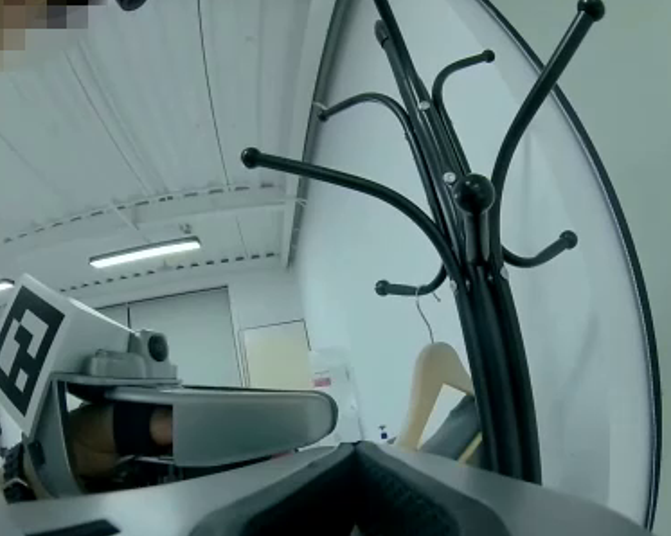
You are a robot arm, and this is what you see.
closer to camera: the rack seen at 475,254 or the spot at pixel 483,362?
The rack seen at 475,254.

At what distance from the camera does the spot at pixel 245,276 appear?
4.07 m.

Quick one: depth of the spot at pixel 152,283?
3.84 m.

Find the distance between the rack seen at 475,254 and the spot at pixel 256,144.
2.23 m.

From the camera, how far is the spot at pixel 241,83?
1.52 m.

is the camera less than 2.8 m away from the spot at pixel 231,281
Return a boolean.
False

the depth at the spot at pixel 256,144?
2.06 m.

